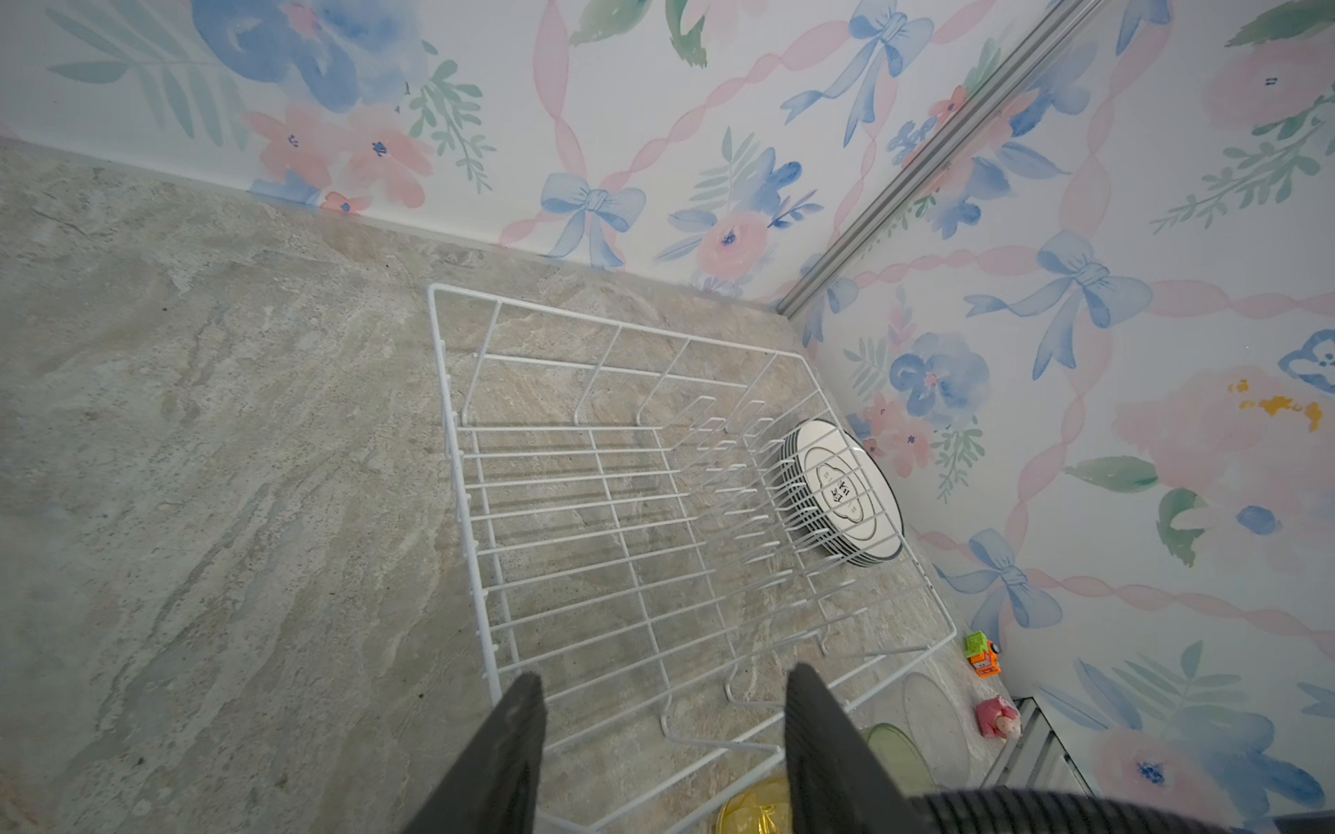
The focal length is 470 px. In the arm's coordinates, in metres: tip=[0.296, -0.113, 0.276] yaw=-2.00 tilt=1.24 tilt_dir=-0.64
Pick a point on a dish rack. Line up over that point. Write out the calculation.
Dish rack: at (448, 404)
Going straight down, the gripper lands at: (410, 805)
Error right in the image ~ -0.053 m, ignoring height (the point only appears right of the landing spot because of the viewpoint)
Error up in the image ~ 0.166 m
Image right, in the arm's axes = (cos(yaw), sin(yaw)) = (cos(-2.00), sin(-2.00)) = (-0.416, -0.909)
Image up, in the arm's axes = (-sin(yaw), cos(yaw)) = (0.909, -0.416)
Move = error right * image right + error up * image up = -0.053 * (-0.416, -0.909) + 0.166 * (0.909, -0.416) = (0.173, -0.021) m
New position = tip + move = (0.296, -0.113) + (0.173, -0.021) = (0.469, -0.134) m
Length of the move = sqrt(0.173**2 + (-0.021)**2) = 0.174 m
Already lined up (within 0.02 m)? 0.174 >= 0.02, so no
